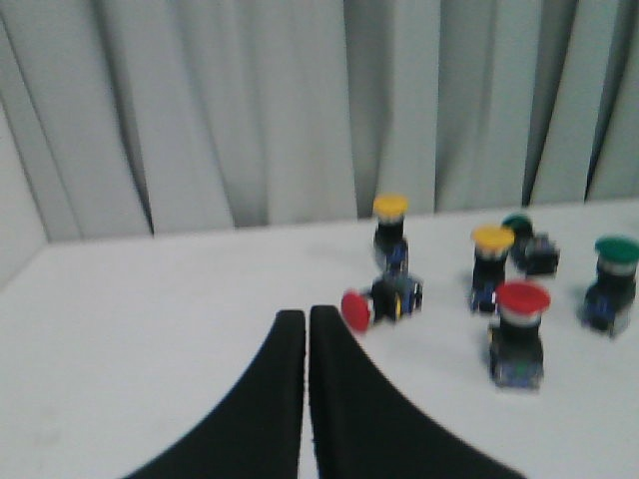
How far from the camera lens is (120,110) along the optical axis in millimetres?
621

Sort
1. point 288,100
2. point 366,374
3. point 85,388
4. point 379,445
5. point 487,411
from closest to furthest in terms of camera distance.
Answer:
1. point 379,445
2. point 366,374
3. point 487,411
4. point 85,388
5. point 288,100

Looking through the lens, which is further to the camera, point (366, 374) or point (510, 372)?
point (510, 372)

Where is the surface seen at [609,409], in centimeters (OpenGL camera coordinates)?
(21.2, -14.1, -36.2)

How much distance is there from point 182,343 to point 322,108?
1.056ft

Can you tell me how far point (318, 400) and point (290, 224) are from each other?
0.602 m

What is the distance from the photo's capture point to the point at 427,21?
0.557 m

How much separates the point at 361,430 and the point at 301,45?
21.92 inches

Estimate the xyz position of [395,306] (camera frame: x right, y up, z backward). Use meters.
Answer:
(0.071, -0.084, -0.461)

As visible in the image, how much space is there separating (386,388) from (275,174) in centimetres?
58.5

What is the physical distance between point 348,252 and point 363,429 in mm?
539

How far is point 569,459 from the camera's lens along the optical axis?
1.074 feet

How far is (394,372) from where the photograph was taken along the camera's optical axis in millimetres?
413

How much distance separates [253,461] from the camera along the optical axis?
6.1 cm

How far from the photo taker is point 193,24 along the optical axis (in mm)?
574

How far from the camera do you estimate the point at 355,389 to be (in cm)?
7.9

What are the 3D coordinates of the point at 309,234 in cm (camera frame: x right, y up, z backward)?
(-1.5, -2.2, -66.1)

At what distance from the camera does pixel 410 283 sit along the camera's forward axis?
0.478 metres

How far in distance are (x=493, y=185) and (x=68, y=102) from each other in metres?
0.552

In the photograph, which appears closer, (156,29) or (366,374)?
(366,374)

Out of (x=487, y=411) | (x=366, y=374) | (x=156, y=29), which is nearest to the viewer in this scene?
(x=366, y=374)

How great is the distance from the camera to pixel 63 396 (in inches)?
16.59

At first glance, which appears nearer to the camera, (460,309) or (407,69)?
(460,309)
